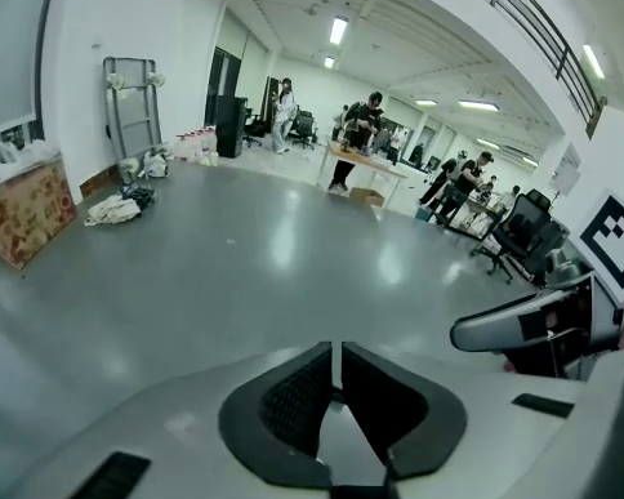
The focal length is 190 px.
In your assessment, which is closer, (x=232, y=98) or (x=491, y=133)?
(x=232, y=98)

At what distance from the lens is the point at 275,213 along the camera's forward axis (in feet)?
5.180

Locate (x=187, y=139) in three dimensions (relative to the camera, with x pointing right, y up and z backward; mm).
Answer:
(-1667, 1422, -2180)

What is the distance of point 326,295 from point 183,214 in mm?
1138

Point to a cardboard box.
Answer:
(27, 209)

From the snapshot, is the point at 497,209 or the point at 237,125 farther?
the point at 237,125

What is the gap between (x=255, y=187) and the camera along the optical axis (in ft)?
6.199

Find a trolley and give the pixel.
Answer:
(129, 98)

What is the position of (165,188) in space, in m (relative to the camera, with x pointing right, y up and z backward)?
(-1.283, 0.517, -1.478)

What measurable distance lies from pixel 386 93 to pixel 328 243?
6380 mm

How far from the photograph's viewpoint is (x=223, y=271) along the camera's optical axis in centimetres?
99.8

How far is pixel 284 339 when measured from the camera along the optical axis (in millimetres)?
797

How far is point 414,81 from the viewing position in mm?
3388

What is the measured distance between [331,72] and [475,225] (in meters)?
5.609

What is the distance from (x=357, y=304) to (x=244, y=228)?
2.941 feet

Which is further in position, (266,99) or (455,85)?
(266,99)

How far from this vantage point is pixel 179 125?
6.754ft

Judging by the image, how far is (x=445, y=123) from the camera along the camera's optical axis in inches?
193.03

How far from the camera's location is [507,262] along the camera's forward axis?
2297 millimetres
